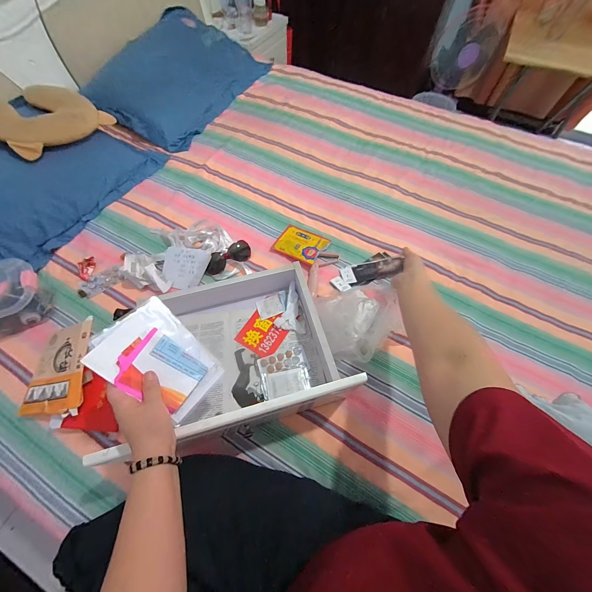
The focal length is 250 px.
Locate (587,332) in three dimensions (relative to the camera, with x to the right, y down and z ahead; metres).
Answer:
(0.700, 0.088, 0.605)

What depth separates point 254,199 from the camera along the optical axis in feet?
2.683

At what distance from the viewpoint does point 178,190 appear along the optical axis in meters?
0.837

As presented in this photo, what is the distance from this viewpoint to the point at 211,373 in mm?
422

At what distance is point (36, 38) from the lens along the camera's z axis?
0.861 m

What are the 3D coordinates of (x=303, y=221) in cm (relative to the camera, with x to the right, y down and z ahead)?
(2.3, -23.5, 79.0)

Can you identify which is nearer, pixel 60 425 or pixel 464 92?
pixel 60 425

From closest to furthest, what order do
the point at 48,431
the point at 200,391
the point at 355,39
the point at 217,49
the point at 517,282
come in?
1. the point at 200,391
2. the point at 48,431
3. the point at 517,282
4. the point at 217,49
5. the point at 355,39

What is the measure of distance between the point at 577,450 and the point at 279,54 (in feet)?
7.190

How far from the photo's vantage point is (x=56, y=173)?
2.497 ft

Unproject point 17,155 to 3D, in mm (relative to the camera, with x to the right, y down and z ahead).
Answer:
(-794, -401, 719)

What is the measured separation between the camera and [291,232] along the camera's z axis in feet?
2.479

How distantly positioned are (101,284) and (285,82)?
47.73 inches

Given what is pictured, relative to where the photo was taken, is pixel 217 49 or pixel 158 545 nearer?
pixel 158 545

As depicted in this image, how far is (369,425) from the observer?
53.3 cm

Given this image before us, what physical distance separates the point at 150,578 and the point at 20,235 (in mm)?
867

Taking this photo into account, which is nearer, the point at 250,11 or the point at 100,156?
the point at 100,156

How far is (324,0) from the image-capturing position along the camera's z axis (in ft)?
5.459

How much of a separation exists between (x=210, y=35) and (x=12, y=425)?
150.3 cm

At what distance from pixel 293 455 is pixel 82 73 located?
151.0 cm

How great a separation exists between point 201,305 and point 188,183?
47.8cm

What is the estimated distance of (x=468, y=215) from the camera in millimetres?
789

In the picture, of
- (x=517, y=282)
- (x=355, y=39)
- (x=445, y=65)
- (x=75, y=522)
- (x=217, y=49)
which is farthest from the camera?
(x=445, y=65)
